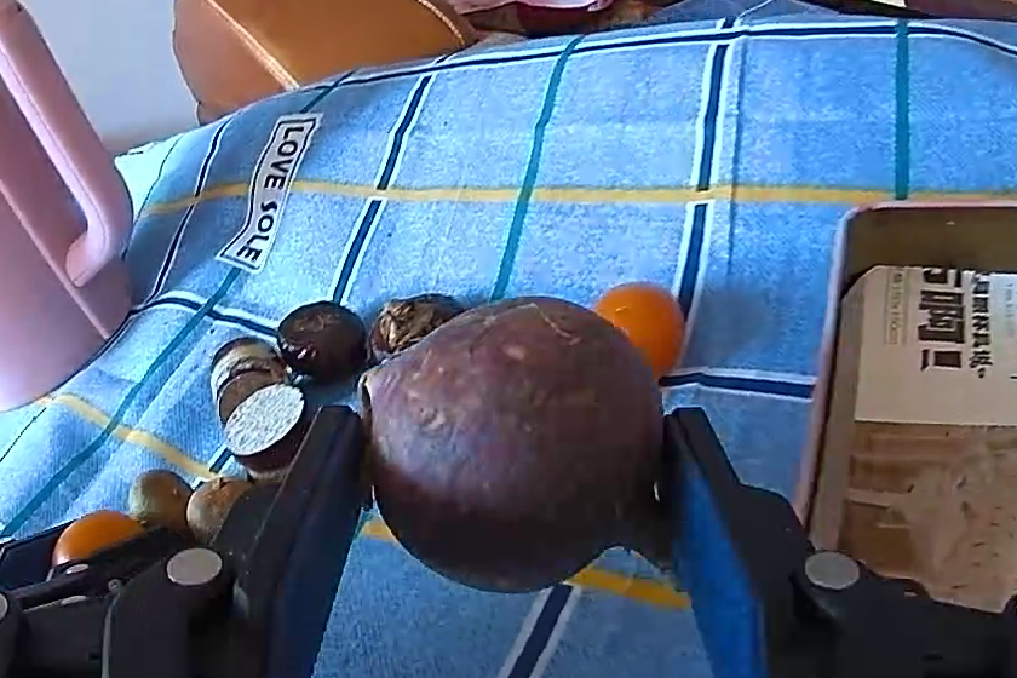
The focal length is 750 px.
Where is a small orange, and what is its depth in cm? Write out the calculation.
Pixel: (655, 317)
Edge pixels: (618, 286), (680, 352)
Apparent size = √((680 - 618)² + (352 - 286)²) = 91 px
Physical size ≈ 3.0 cm
Distance from the camera = focal length · physical size / apparent size = 750 · 3.0 / 91 = 24.7 cm
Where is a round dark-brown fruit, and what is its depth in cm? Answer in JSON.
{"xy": [513, 432], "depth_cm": 9.8}
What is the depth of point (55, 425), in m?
0.307
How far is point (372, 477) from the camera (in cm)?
10.7
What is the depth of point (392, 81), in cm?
39.9
